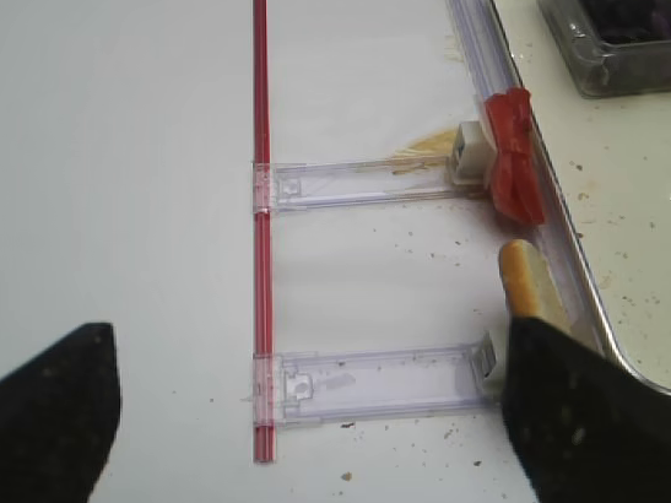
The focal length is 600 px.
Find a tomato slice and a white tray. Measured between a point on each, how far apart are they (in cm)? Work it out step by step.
Tomato slice: pixel (515, 183), depth ≈ 35.0 cm
White tray: pixel (623, 158), depth ≈ 40.3 cm
Offset across the image ≈ 9.2 cm
Depth offset = 40.3 − 35.0 = 5.3 cm
Straight-line distance = √(offset across the image² + depth offset²) = √(9.2² + 5.3²) = 10.6 cm
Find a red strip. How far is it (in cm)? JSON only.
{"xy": [264, 312], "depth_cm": 36.0}
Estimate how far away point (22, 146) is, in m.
0.445
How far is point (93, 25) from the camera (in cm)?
51.9
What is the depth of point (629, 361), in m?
0.328
